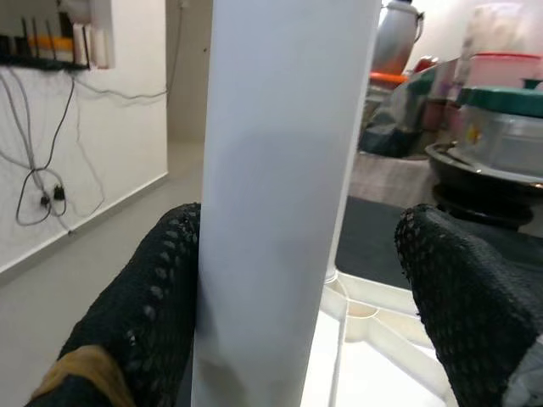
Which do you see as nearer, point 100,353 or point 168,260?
point 100,353

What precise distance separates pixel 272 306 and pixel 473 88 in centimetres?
104.8

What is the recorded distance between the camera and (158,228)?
3.31 inches

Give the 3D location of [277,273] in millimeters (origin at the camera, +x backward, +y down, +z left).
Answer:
(-72, 16, 0)

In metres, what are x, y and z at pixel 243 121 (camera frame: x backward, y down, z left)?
(-0.064, -0.014, 0.006)

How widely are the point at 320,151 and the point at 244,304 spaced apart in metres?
0.037

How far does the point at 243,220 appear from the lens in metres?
0.069

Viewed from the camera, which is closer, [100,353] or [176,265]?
[100,353]

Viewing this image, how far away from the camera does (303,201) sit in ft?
0.224

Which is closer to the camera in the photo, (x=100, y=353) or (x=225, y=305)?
(x=100, y=353)

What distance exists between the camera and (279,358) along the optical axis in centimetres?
8.0

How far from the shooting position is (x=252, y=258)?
0.233ft

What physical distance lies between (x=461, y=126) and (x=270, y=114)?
1107 millimetres

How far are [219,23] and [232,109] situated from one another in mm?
16

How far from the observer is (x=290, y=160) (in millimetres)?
65

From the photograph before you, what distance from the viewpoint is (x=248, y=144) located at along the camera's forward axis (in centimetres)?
6.5

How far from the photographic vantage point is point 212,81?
69mm

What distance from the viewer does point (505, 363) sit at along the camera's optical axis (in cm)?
5.7

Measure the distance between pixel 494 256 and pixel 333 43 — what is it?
0.053 meters

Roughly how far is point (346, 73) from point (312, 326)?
0.194ft

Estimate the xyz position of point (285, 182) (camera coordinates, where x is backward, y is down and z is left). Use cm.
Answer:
(-6.6, -0.3, -0.2)
